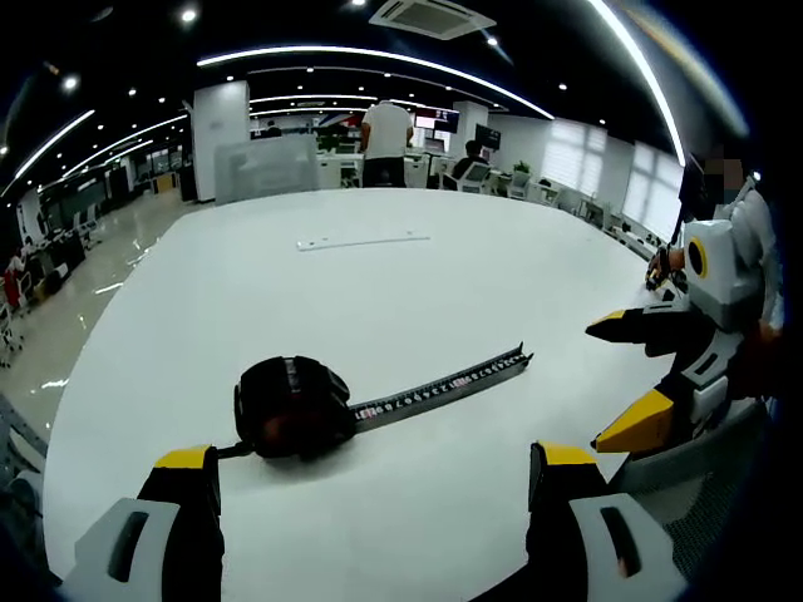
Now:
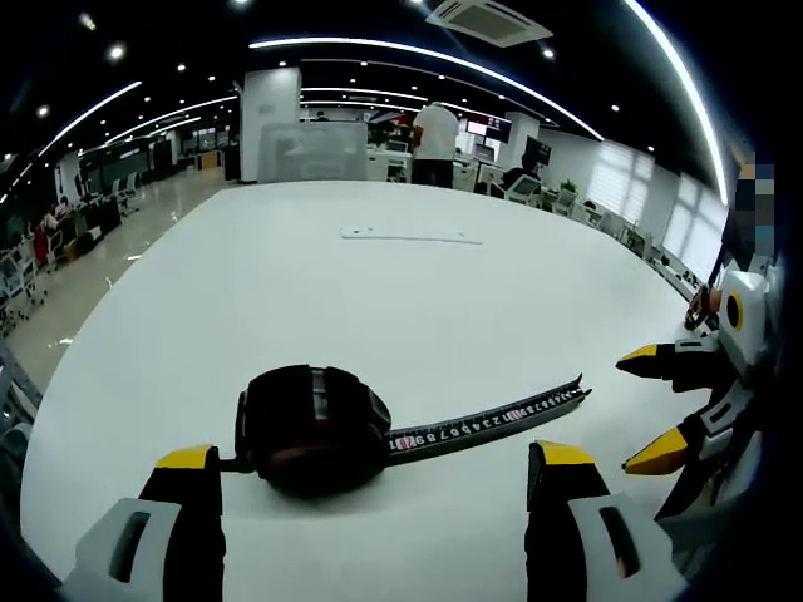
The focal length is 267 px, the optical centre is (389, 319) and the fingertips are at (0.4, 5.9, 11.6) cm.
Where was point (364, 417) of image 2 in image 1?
[327, 388]
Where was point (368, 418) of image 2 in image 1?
[330, 389]
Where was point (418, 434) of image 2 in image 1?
[377, 405]
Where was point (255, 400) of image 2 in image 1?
[246, 387]
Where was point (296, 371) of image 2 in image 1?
[273, 362]
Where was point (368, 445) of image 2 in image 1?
[334, 412]
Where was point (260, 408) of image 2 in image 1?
[250, 392]
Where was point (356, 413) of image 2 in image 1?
[321, 385]
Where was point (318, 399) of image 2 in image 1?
[291, 378]
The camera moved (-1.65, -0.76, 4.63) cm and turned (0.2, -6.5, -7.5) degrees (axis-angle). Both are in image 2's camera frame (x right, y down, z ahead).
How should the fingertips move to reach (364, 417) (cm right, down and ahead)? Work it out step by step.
Match in image 1: (327, 388)
Lens distortion: small
With the camera's turn undone = (327, 388) rotated by (-0.2, 6.5, 7.5) degrees = (350, 381)
Shift in y = 381 - 417 = -36 px
Pixels from centre = 381 - 319 = 62 px
Depth = (focal length · move down - pixels from centre · move ahead) / shift = (267 · (-0.76) - 62 · 4.63) / (-36) = (-202.92 - 287.06) / (-36) = -489.98 / (-36) = 13.6 cm
Right of the camera ≈ -1.3 cm
Down from the camera ≈ 5.2 cm
Offset = (right, down, depth) - fingertips = (-1.3, 5.2, 13.6) - (0.4, 5.9, 11.6) = (-1.7, -0.7, 2.0) cm
If I closed now, would that point be between the fingertips? no
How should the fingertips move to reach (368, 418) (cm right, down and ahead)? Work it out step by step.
Match in image 1: (330, 389)
Lens distortion: small
With the camera's turn undone = (330, 389) rotated by (-0.2, 6.5, 7.5) degrees = (353, 382)
Shift in y = 382 - 418 = -36 px
Pixels from centre = 382 - 319 = 63 px
Depth = (focal length · move down - pixels from centre · move ahead) / shift = (267 · (-0.76) - 63 · 4.63) / (-36) = (-202.92 - 291.69) / (-36) = -494.61 / (-36) = 13.7 cm
Right of the camera ≈ -1.1 cm
Down from the camera ≈ 5.4 cm
Offset = (right, down, depth) - fingertips = (-1.1, 5.4, 13.7) - (0.4, 5.9, 11.6) = (-1.5, -0.5, 2.1) cm
If I closed now, would that point be between the fingertips? no
